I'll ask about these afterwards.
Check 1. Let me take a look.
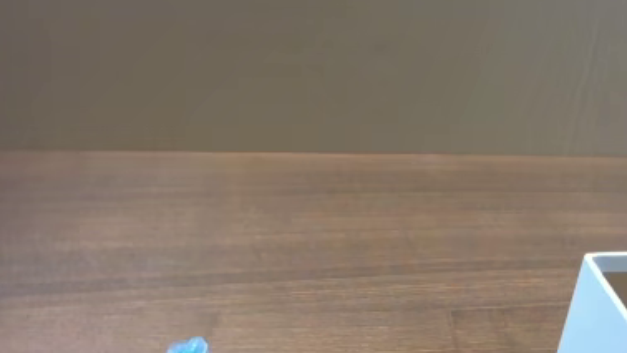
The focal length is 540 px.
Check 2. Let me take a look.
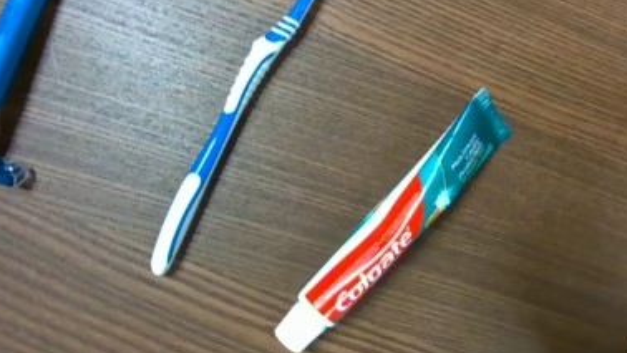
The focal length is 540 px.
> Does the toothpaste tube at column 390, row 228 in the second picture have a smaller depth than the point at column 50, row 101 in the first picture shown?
yes
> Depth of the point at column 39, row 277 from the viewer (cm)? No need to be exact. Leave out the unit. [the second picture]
26
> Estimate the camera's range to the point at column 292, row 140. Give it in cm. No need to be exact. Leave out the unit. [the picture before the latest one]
62
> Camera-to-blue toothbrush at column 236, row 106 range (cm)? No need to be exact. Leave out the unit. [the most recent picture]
25
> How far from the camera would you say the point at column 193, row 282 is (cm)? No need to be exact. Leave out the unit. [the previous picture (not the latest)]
41
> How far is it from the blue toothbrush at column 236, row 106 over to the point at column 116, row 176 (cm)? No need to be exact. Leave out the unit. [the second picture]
6
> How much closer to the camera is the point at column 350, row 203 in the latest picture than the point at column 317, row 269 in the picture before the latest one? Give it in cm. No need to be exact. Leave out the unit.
17
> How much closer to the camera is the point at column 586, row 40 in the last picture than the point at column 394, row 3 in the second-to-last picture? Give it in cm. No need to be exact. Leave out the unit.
30
